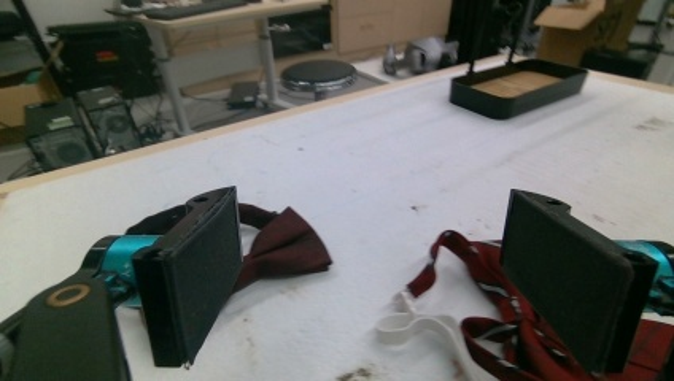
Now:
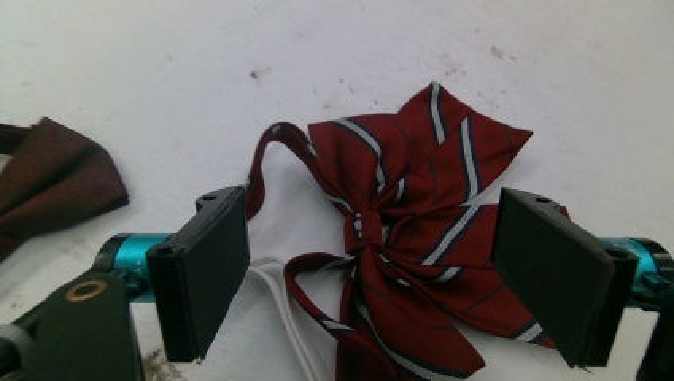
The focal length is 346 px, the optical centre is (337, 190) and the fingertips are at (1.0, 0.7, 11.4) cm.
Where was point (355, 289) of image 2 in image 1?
[518, 353]
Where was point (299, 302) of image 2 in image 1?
[477, 347]
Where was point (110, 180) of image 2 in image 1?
[322, 250]
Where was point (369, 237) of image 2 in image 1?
[525, 313]
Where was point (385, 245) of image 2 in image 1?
[537, 324]
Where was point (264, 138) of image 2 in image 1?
[441, 237]
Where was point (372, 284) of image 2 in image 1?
[535, 347]
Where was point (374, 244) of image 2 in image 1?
[529, 320]
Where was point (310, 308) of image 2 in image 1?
[485, 352]
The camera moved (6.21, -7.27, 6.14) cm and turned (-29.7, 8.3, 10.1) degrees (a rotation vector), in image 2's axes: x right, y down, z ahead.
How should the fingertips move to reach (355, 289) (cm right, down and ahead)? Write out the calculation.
Same point in image 1: (518, 353)
Lens distortion: small
Corrected for the turn = (518, 353) rotated by (29.7, -8.3, -10.1) degrees = (455, 135)
Disparity in y = 135 − 289 = -154 px
Pixels from centre = 135 − 190 = -55 px
Depth = (focal length × move down − pixels from centre × move ahead) / disparity = (346 × (-7.27) − (-55) × 6.14) / (-154) = (-2515.42 − (-337.7)) / (-154) = -2177.72 / (-154) = 14.1 cm
Right of the camera = (x − centre x) × depth / focal length = (355 − 337) × 14.1 / 346 = 0.7 cm
Down from the camera = (y − centre y) × depth / focal length = (289 − 190) × 14.1 / 346 = 4.0 cm
Offset = (right, down, depth) − fingertips = (0.7, 4.0, 14.1) − (1.0, 0.7, 11.4) = (-0.3, 3.3, 2.7) cm
Between the fingers? no
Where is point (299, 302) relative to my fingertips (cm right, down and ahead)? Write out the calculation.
Same point in image 1: (477, 347)
Lens distortion: small
Corrected for the turn = (477, 347) rotated by (29.7, -8.3, -10.1) degrees = (421, 137)
Disparity in y = 137 − 302 = -165 px
Pixels from centre = 137 − 190 = -53 px
Depth = (focal length × move down − pixels from centre × move ahead) / disparity = (346 × (-7.27) − (-53) × 6.14) / (-165) = (-2515.42 − (-325.42)) / (-165) = -2190 / (-165) = 13.3 cm
Right of the camera = (x − centre x) × depth / focal length = (299 − 337) × 13.3 / 346 = -1.5 cm
Down from the camera = (y − centre y) × depth / focal length = (302 − 190) × 13.3 / 346 = 4.3 cm
Offset = (right, down, depth) − fingertips = (-1.5, 4.3, 13.3) − (1.0, 0.7, 11.4) = (-2.5, 3.6, 1.9) cm
Between the fingers? no
